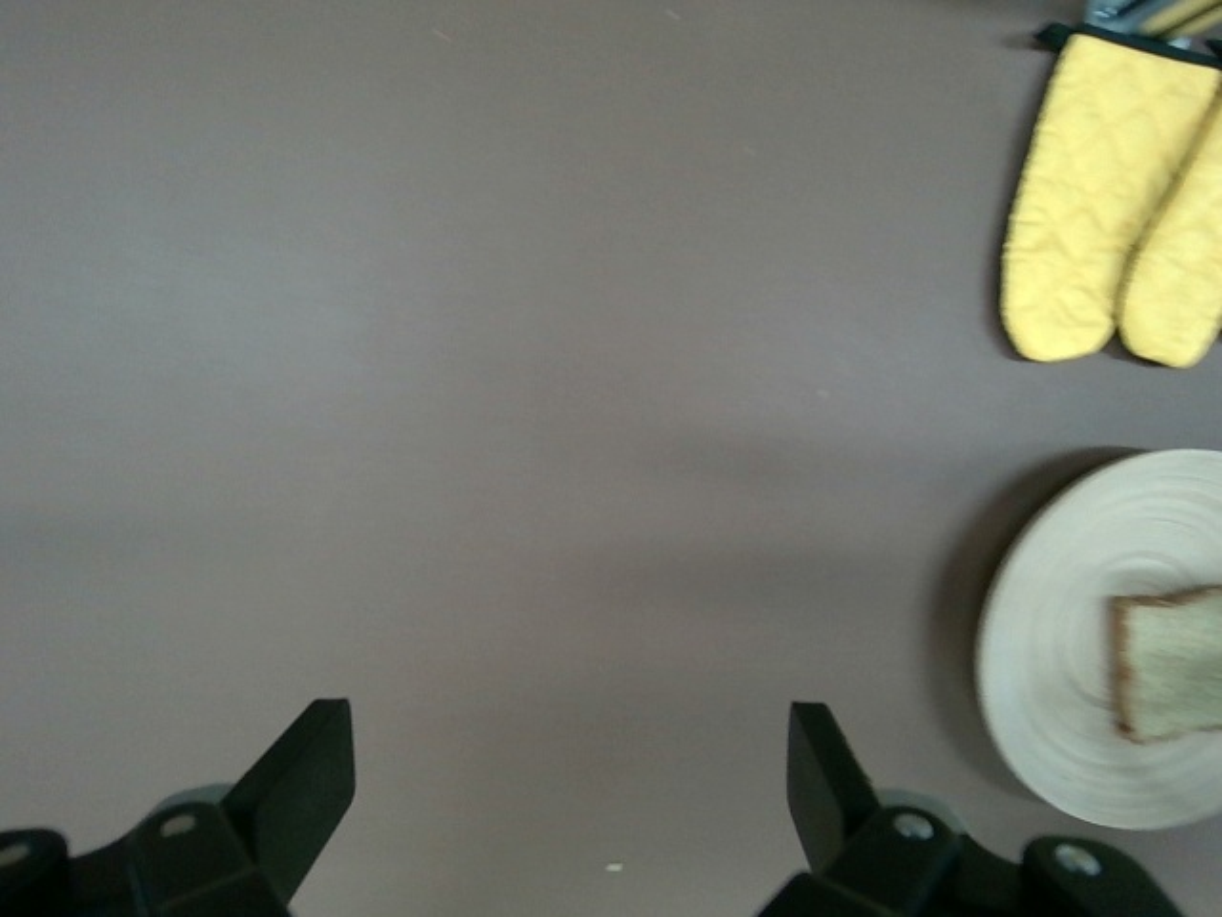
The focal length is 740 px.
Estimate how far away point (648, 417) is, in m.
0.528
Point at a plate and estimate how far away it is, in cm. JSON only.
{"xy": [1072, 629], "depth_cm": 58.0}
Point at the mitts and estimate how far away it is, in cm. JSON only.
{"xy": [1117, 201], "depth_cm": 53.9}
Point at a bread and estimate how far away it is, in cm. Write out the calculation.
Pixel: (1169, 661)
Endpoints: (1165, 595), (1165, 740)
Apparent size = 740 - 595 = 145 px
True size ≈ 11.4 cm
Depth = focal length × true size / apparent size = 740 × 11.4 / 145 = 58.2 cm
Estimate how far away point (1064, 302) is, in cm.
54.4
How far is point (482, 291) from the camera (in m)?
0.502
